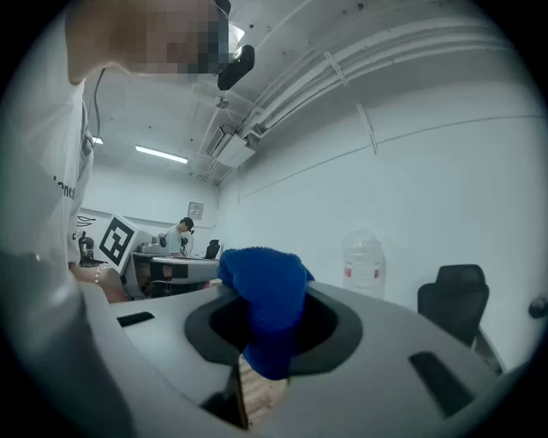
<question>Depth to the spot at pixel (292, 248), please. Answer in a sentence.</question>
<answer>In this image, the depth of the spot at pixel (292, 248) is roughly 1.44 m.</answer>
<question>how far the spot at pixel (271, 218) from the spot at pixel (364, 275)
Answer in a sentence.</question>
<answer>Going straight from the spot at pixel (271, 218) to the spot at pixel (364, 275) covers 1.34 m.</answer>
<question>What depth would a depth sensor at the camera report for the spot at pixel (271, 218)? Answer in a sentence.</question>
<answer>The spot at pixel (271, 218) sits 1.82 m from the camera.</answer>
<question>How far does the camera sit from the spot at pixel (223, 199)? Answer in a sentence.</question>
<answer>Measured from the camera, the spot at pixel (223, 199) is 3.63 m away.</answer>
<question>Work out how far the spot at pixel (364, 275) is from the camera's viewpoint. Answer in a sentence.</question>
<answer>Relative to the camera, the spot at pixel (364, 275) sits at a depth of 0.65 m.</answer>
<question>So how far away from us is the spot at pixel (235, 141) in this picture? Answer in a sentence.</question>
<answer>The camera sees the spot at pixel (235, 141) at a depth of 1.92 m.</answer>
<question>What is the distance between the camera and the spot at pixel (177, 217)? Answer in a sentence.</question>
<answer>The distance from the camera to the spot at pixel (177, 217) is 3.29 m.</answer>
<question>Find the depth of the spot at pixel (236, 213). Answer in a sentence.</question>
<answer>The camera sees the spot at pixel (236, 213) at a depth of 2.76 m.</answer>
